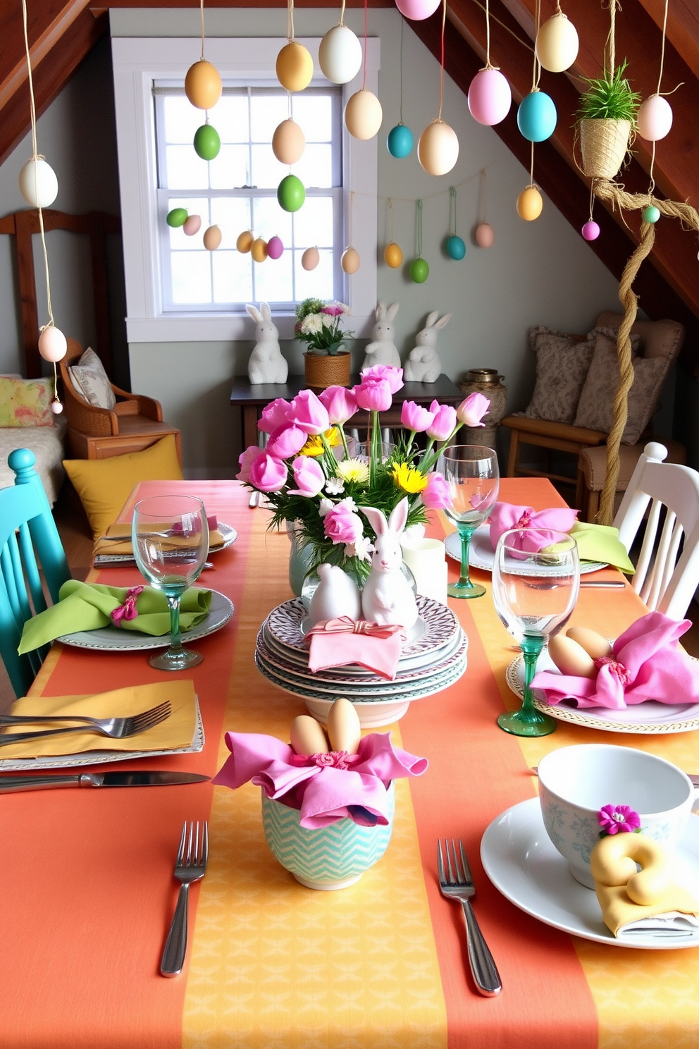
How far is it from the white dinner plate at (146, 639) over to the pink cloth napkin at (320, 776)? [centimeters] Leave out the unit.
68.2

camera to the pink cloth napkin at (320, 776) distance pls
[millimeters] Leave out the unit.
1545

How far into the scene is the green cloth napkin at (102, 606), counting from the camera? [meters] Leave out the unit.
2.201

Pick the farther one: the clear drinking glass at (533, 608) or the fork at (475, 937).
clear drinking glass

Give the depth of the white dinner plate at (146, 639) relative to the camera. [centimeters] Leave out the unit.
217.0

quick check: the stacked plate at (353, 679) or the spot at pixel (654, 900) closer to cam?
spot at pixel (654, 900)

